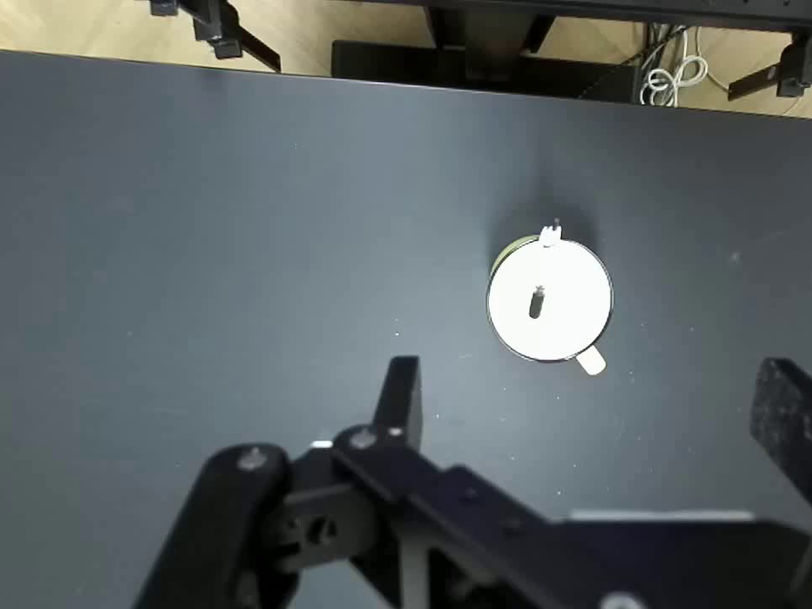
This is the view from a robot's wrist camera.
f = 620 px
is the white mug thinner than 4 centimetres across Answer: No
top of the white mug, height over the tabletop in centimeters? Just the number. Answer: 8.7
